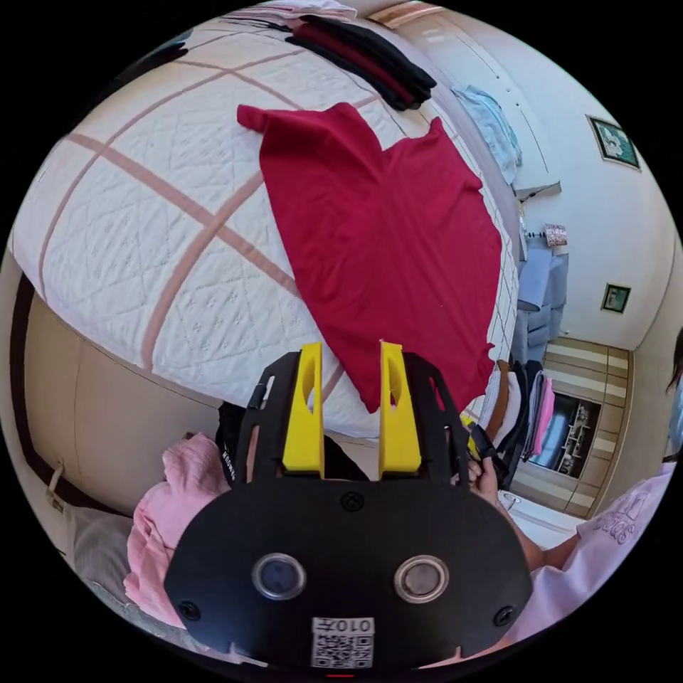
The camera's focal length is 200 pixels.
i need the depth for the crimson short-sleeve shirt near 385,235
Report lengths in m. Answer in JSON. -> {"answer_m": 0.331}
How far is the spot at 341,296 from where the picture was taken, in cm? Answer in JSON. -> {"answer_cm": 30.2}
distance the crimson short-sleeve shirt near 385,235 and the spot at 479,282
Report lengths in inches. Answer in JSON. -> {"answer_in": 19.8}
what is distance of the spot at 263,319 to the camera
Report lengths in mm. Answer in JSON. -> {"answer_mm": 253}
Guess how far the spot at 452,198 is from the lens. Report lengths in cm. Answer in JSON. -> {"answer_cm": 44.6}
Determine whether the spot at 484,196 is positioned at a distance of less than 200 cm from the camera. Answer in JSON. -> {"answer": true}
